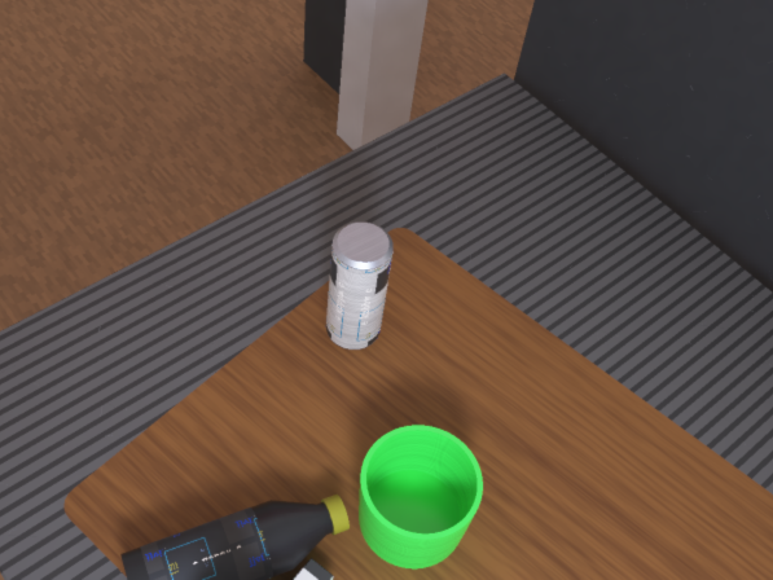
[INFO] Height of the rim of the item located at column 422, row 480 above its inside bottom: 7 cm
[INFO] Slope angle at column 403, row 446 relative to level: 87°
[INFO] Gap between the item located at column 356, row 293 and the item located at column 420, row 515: 12 cm
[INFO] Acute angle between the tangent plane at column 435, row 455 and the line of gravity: 3°
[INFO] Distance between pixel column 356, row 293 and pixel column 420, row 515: 20 cm
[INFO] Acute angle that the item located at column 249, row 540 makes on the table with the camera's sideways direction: 24°
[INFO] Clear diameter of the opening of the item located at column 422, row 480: 9 cm
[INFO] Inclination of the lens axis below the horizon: 53°
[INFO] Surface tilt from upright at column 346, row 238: 89°
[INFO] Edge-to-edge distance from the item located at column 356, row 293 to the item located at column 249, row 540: 16 cm
